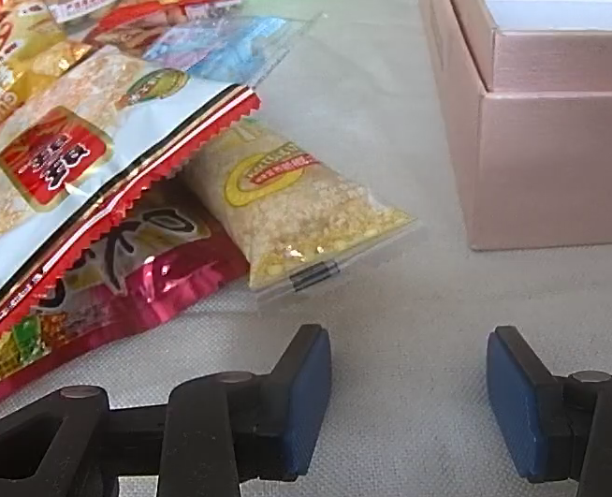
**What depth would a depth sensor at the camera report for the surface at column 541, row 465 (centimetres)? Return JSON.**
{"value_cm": 9.6}

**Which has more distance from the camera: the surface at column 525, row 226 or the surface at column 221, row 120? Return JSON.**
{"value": "surface at column 525, row 226"}

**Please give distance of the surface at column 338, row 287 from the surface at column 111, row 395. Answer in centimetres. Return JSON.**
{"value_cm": 6.7}

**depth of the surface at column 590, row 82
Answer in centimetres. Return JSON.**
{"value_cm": 15.9}

